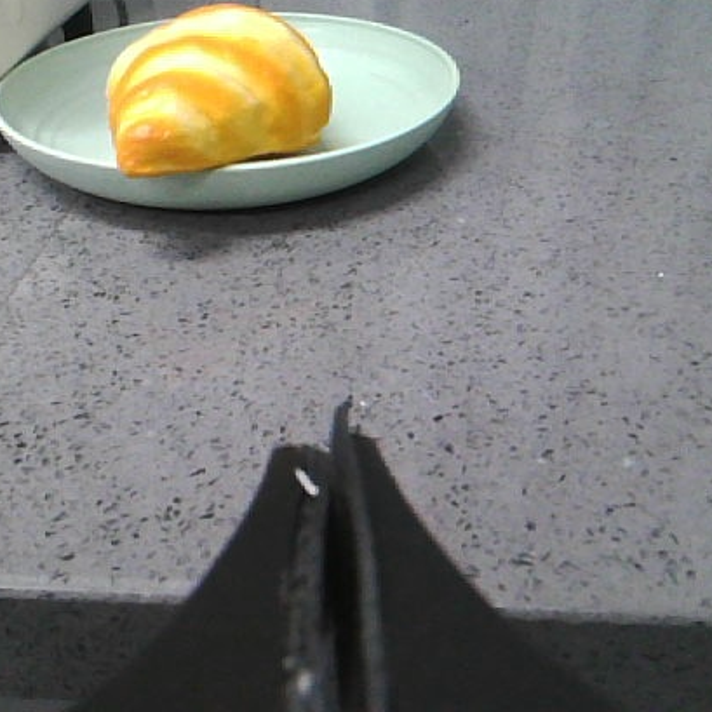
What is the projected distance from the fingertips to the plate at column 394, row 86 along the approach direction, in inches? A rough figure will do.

12 inches

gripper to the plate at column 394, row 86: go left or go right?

Right

